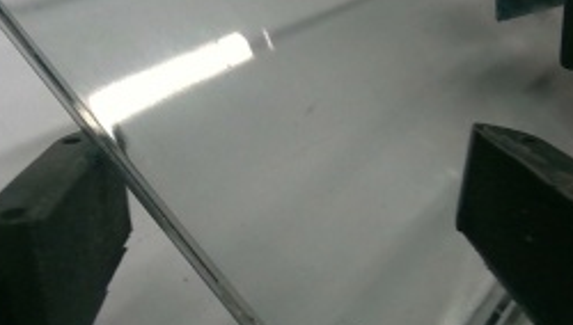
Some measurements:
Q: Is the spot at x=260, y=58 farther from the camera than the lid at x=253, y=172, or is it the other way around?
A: the spot at x=260, y=58
